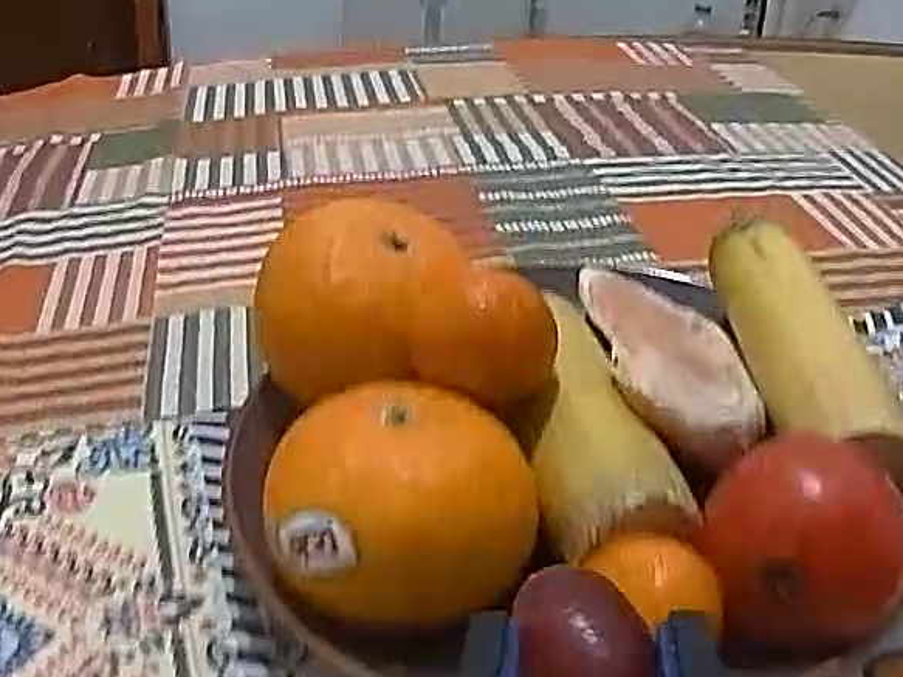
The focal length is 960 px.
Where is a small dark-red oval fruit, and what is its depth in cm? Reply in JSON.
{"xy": [580, 635], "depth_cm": 11.7}
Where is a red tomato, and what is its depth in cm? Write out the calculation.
Pixel: (804, 530)
Edges: (769, 438), (848, 647)
Span in pixels = √((848 - 769)² + (647 - 438)²) = 223 px
Real span ≈ 4.9 cm
Depth = focal length · real span / span in pixels = 960 · 4.9 / 223 = 21.1 cm
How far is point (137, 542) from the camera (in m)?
0.247
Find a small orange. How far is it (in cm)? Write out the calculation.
Pixel: (485, 335)
Edges: (411, 331), (556, 343)
Span in pixels = √((556 - 411)² + (343 - 331)²) = 145 px
Real span ≈ 3.6 cm
Depth = focal length · real span / span in pixels = 960 · 3.6 / 145 = 23.8 cm
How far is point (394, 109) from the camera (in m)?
1.038
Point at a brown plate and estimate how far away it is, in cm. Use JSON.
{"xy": [400, 671], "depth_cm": 19.7}
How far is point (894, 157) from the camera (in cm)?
106.4
